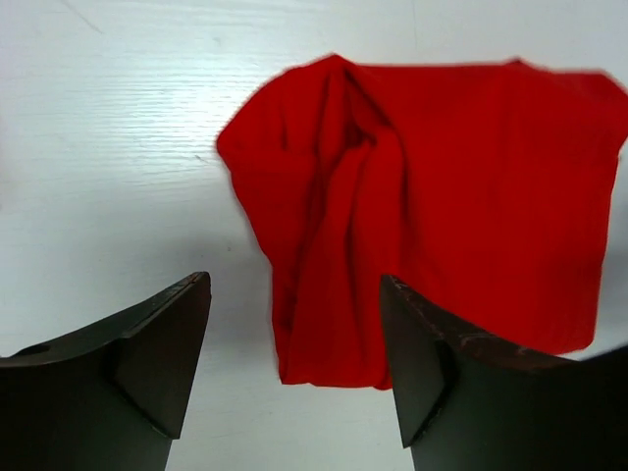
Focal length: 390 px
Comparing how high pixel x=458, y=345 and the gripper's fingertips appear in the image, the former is lower.
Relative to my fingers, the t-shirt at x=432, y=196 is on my right.
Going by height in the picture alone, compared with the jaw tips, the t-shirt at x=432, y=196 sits higher.
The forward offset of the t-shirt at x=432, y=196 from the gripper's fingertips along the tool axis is 8.2 centimeters.
